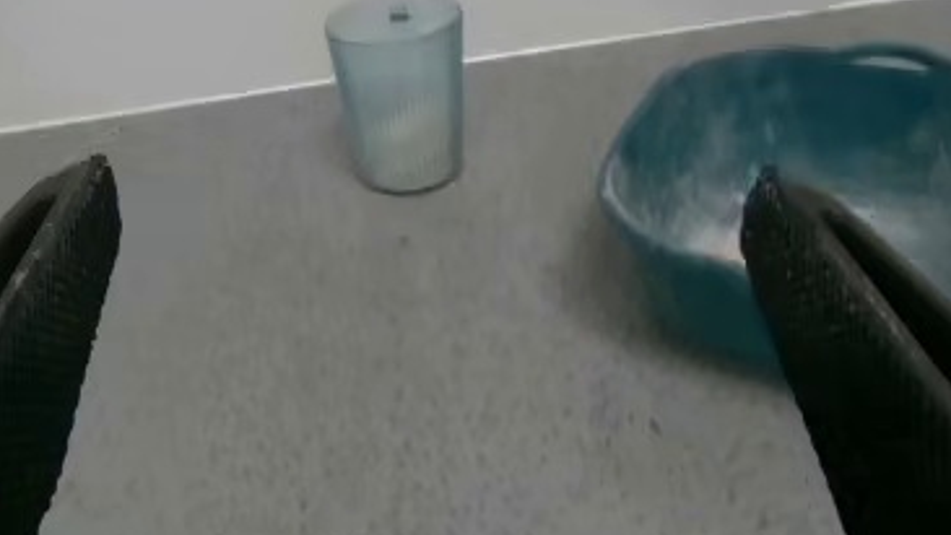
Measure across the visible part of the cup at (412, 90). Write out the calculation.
True size ≈ 7.5 cm
Opposite edges: (342, 95), (464, 88)
Size in pixels = √((464 - 342)² + (95 - 88)²) = 122 px
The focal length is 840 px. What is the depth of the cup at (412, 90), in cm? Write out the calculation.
Depth = focal length × true size / size in pixels = 840 × 7.5 / 122 = 51.6 cm
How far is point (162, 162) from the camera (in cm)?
62.8
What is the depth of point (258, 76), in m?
0.695
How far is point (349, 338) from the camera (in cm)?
43.8
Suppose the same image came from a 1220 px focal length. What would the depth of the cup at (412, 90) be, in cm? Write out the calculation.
Depth = focal length × true size / size in pixels = 1220 × 7.5 / 122 = 75.0 cm
